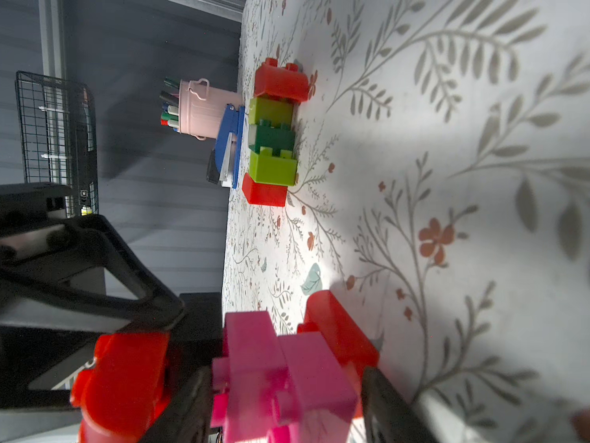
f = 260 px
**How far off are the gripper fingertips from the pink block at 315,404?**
I estimate 1.4 cm.

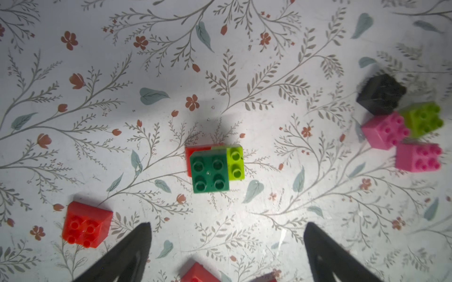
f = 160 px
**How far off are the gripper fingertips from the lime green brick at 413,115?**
I estimate 25.7 cm.

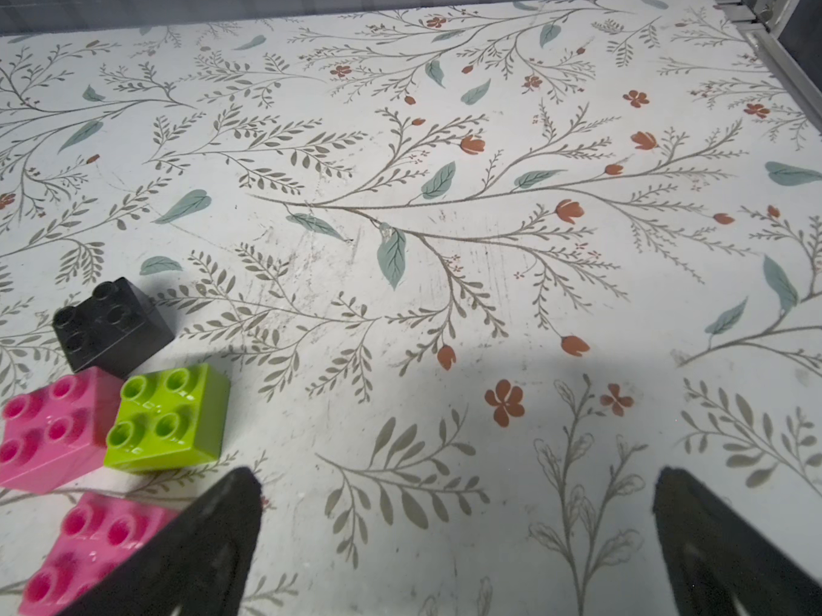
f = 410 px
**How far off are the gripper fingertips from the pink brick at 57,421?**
I estimate 15.9 cm.

